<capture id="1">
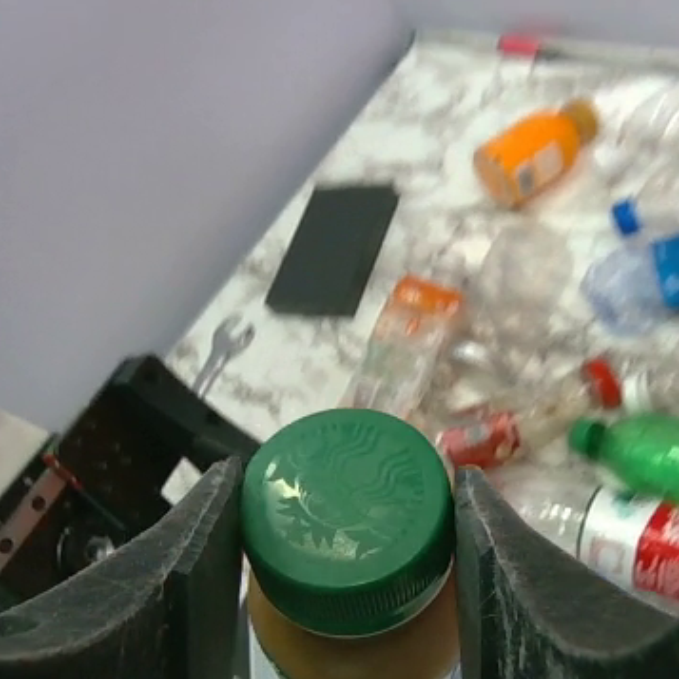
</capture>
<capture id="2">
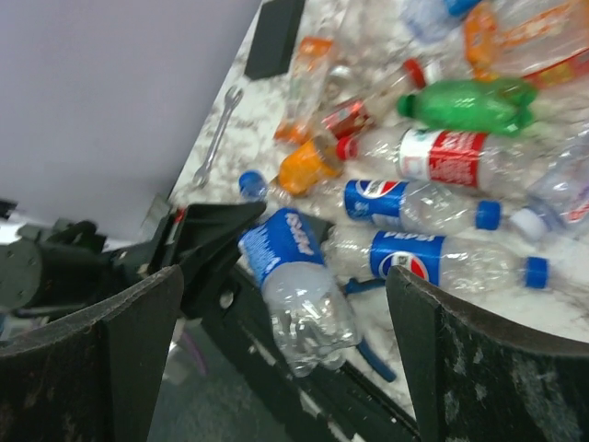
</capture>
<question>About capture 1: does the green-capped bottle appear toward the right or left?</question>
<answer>right</answer>
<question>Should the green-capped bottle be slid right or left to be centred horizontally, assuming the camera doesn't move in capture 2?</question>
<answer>left</answer>
